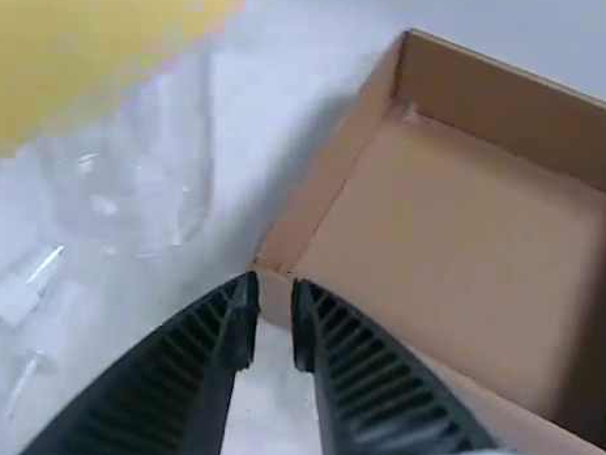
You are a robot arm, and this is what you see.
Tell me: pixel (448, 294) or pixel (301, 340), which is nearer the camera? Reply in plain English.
Pixel (301, 340), I think.
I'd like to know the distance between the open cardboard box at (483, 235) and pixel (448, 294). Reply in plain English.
That's roughly 39 mm.
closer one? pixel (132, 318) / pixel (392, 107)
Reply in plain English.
Pixel (132, 318) is closer to the camera.
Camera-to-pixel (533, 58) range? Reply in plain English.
Approximately 368 mm.
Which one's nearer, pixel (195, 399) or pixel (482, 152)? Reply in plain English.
Pixel (195, 399) is in front.
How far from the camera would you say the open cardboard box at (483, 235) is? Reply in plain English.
Around 303 mm.
